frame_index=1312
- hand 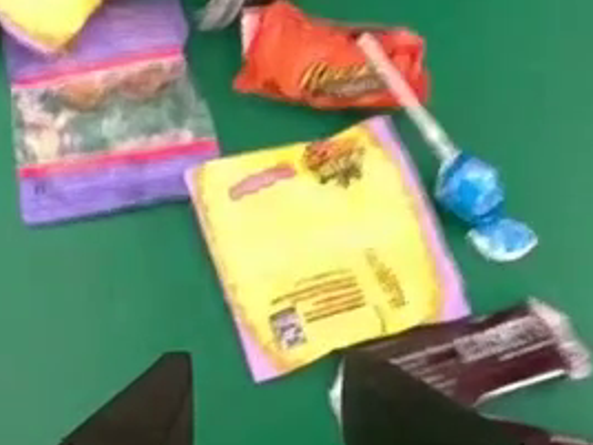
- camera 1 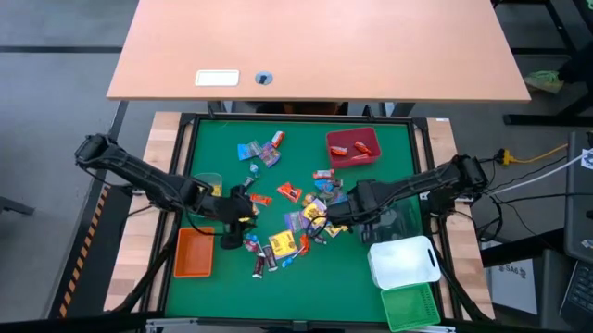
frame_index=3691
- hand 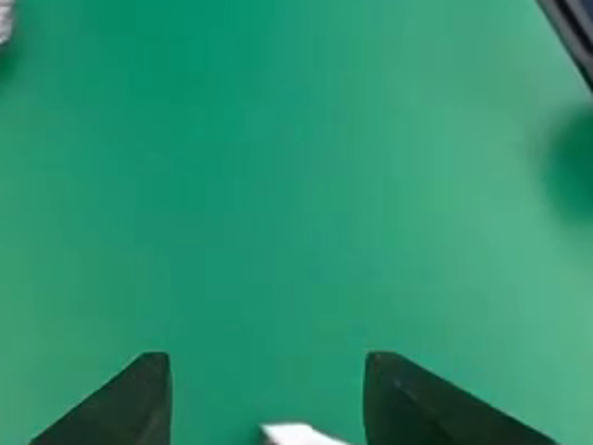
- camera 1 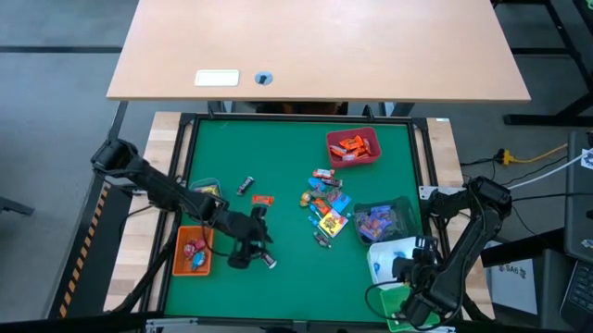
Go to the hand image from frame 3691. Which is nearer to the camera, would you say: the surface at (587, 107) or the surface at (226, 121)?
The surface at (226, 121).
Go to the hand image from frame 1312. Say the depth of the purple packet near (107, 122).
25.9 cm.
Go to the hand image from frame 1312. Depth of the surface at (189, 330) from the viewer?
23.9 cm.
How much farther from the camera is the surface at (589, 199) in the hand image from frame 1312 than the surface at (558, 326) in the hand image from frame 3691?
4.2 cm.
